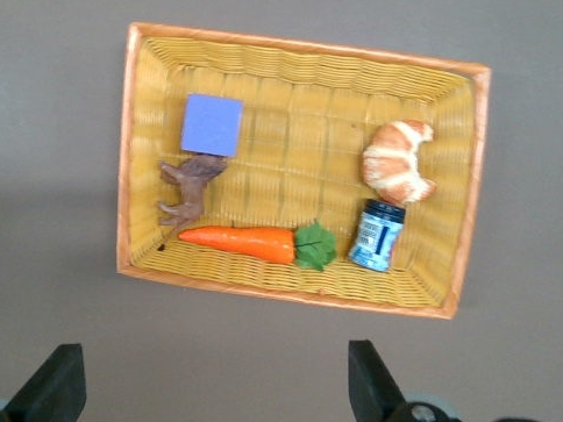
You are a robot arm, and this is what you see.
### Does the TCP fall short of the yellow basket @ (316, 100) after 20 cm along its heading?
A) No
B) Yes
B

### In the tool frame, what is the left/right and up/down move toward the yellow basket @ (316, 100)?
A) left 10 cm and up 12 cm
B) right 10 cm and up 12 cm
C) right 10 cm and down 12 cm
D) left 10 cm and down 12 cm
B

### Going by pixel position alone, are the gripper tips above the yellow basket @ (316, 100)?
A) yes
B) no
B

